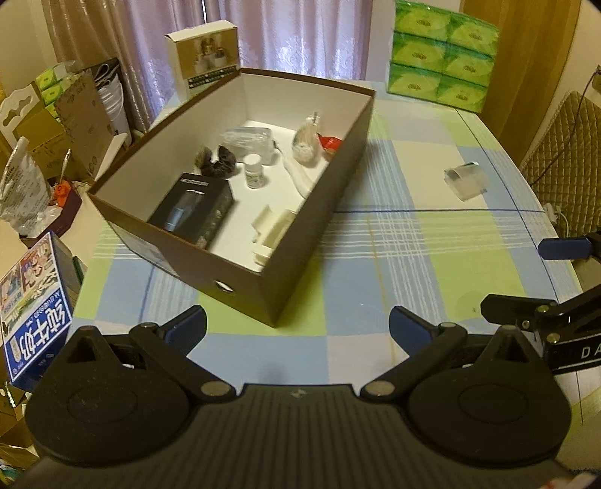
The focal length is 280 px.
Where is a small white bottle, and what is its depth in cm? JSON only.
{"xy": [253, 167], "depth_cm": 38.0}
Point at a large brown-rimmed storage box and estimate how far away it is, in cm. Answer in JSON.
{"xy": [274, 99], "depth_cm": 46.2}
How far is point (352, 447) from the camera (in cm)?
4.2
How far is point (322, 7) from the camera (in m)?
1.043
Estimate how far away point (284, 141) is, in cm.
48.2
